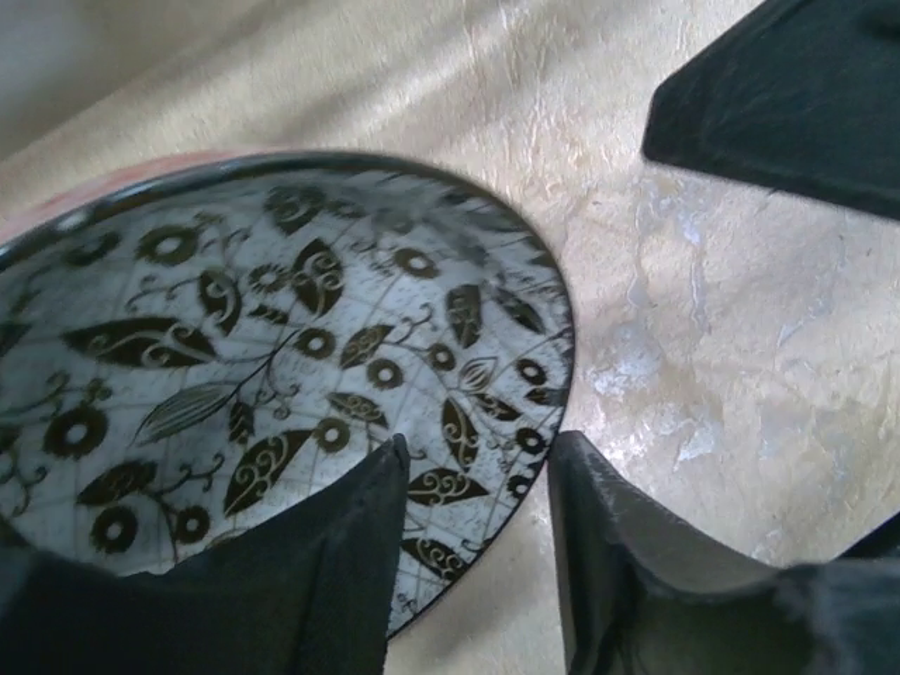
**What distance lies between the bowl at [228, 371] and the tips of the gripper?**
Approx. 0.061 m.

